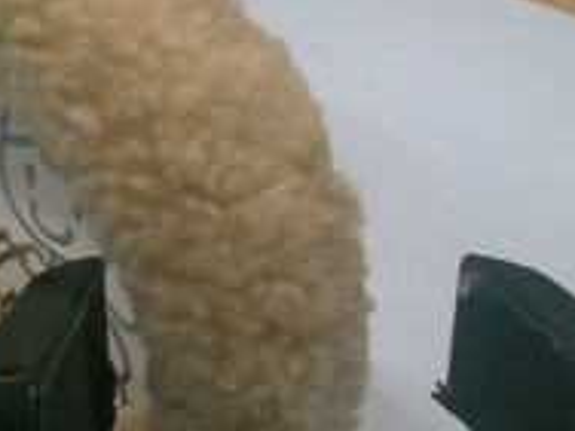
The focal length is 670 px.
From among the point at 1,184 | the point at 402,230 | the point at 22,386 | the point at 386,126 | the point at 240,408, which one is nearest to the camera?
the point at 22,386

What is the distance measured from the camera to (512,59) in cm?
34.4

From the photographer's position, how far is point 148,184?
2.76 inches

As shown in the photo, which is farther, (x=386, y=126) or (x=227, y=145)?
(x=386, y=126)

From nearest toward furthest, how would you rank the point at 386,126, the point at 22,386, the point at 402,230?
the point at 22,386 → the point at 402,230 → the point at 386,126

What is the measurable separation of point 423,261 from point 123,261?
175 millimetres

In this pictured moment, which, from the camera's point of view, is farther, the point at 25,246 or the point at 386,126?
the point at 386,126

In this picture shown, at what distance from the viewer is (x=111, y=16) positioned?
0.082 metres

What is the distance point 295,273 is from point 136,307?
0.022 metres

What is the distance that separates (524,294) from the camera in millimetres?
90

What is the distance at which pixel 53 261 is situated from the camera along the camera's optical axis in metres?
0.123

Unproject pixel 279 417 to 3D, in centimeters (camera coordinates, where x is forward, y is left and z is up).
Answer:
(8.7, 0.1, -2.7)

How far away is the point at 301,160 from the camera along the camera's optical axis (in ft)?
0.283

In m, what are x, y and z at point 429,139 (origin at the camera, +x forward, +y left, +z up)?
(0.285, -0.058, 0.031)

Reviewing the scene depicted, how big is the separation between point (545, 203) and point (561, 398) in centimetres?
20.2

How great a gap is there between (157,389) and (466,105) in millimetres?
259

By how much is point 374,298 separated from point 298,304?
13.5 centimetres

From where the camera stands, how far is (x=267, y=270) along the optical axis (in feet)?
0.269

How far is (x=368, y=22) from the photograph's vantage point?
1.148 feet

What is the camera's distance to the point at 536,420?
0.268ft

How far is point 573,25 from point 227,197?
35.7 cm

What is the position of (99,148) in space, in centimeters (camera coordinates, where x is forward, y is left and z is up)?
(6.7, 1.9, 0.7)
